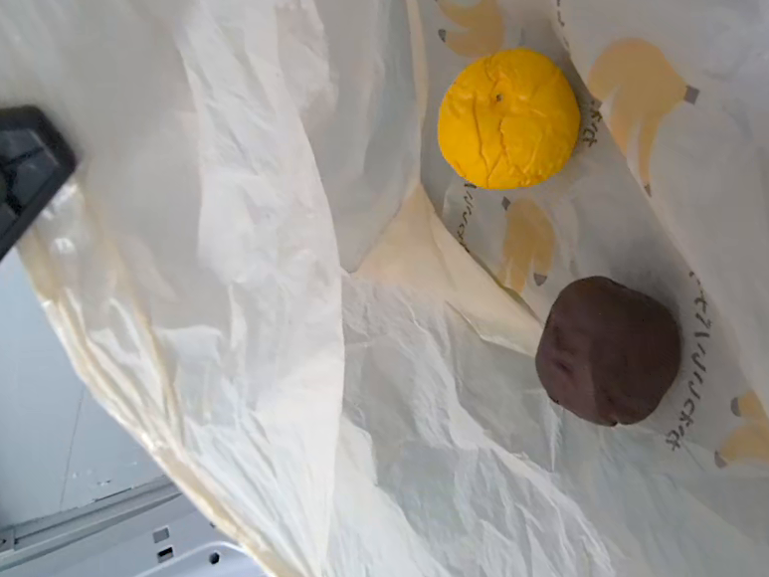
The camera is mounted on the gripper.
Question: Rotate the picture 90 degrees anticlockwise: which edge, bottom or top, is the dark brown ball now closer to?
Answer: top

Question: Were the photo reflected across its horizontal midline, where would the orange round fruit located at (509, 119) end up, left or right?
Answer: right

